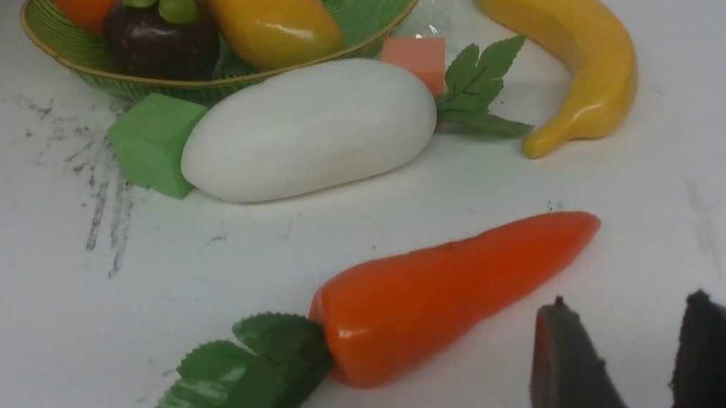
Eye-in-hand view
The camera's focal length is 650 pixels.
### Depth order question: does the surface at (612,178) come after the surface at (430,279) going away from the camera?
yes

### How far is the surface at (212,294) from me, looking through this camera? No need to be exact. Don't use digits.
two hundred eighty-three millimetres

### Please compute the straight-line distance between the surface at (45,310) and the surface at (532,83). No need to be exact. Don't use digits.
two hundred eighty-three millimetres

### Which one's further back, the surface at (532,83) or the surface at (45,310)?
the surface at (532,83)

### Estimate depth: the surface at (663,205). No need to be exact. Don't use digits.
three hundred six millimetres

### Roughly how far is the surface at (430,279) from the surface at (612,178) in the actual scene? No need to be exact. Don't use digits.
one hundred thirty-six millimetres

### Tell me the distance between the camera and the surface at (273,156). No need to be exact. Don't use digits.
two hundred ninety-eight millimetres

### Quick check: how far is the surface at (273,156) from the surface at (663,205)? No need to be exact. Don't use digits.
one hundred eighty-four millimetres

